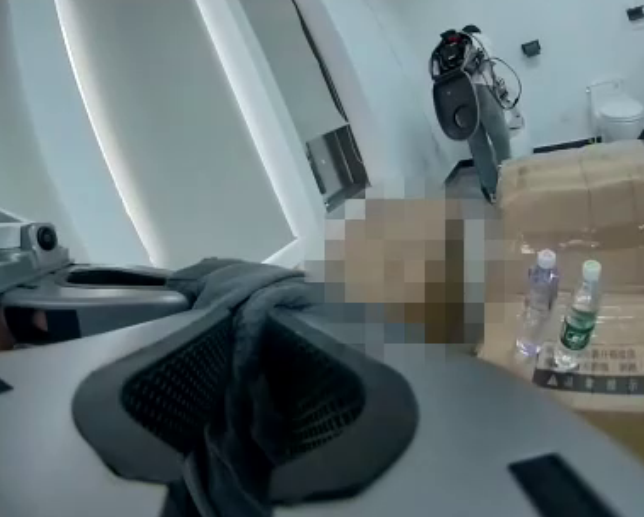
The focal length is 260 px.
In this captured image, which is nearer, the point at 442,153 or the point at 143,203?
the point at 143,203

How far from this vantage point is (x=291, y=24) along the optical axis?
1321 millimetres

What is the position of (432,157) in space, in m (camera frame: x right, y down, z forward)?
(1.059, -0.874, 2.269)

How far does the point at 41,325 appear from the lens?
0.270ft

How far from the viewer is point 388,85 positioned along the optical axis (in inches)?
68.77

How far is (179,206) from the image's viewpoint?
3.315 ft

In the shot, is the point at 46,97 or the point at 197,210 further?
the point at 197,210

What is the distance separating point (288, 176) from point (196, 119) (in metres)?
0.548

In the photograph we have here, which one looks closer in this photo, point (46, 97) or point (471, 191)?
point (46, 97)

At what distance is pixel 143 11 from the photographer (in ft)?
2.166

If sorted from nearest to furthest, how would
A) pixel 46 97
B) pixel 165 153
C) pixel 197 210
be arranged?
pixel 46 97, pixel 165 153, pixel 197 210

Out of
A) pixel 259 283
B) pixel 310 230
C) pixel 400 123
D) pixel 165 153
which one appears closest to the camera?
pixel 259 283

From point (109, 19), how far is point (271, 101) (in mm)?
912

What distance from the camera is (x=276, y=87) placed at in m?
1.061

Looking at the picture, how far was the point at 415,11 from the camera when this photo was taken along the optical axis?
1.897m

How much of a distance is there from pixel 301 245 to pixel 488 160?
4.901ft

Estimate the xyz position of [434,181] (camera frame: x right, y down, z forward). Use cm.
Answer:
(104.8, -65.5, 229.5)

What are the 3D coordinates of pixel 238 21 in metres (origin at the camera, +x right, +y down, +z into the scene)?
(-0.351, -1.139, 0.860)

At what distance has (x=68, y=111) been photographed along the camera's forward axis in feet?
1.713

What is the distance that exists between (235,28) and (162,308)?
1396mm

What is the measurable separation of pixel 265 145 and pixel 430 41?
2.313m

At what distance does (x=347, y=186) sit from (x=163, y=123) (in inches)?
57.85

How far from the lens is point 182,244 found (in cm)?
104.8
